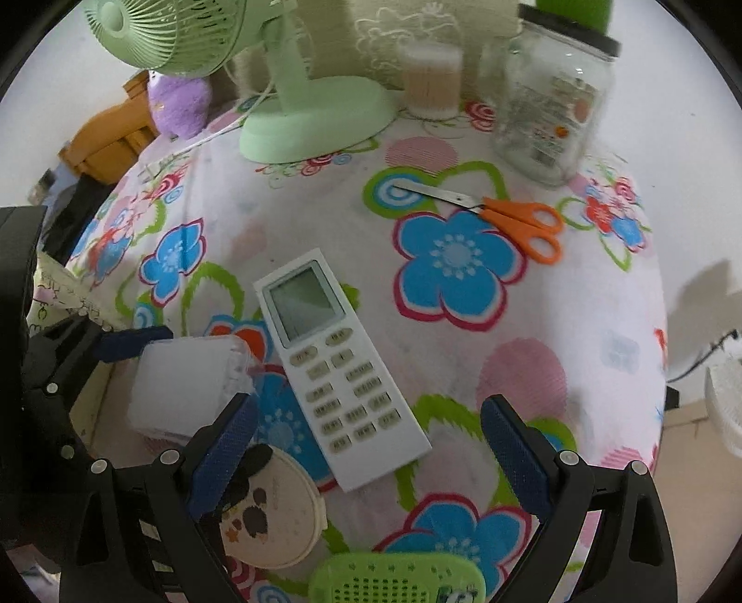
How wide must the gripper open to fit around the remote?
Roughly 43 millimetres

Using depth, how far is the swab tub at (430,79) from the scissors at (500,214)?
Roughly 147 millimetres

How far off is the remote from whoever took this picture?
Roughly 126 millimetres

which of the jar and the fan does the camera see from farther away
The fan

